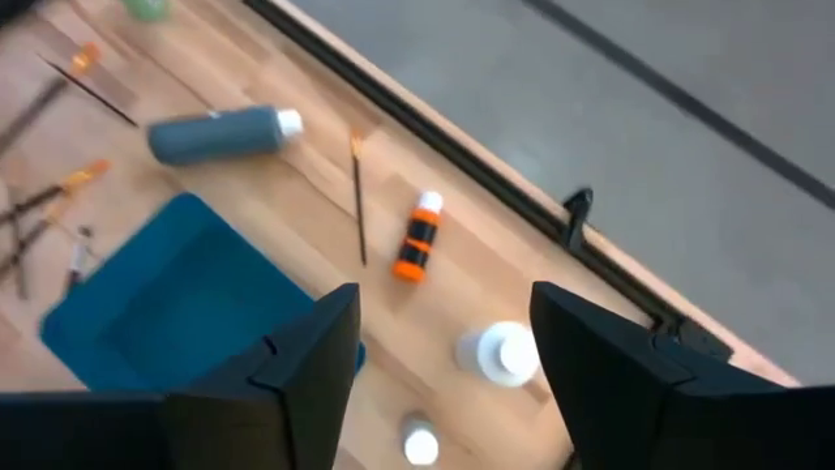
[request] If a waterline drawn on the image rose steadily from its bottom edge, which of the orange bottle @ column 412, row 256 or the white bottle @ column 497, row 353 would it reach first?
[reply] the white bottle
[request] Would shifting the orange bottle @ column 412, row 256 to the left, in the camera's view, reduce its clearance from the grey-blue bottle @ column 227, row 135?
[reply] yes
